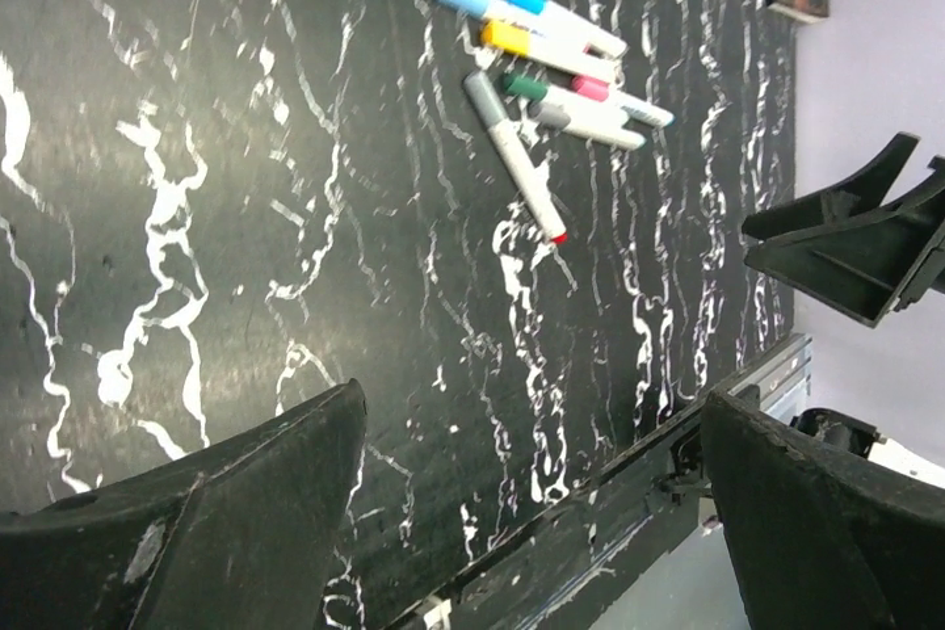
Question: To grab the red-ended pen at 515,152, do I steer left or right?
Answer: left

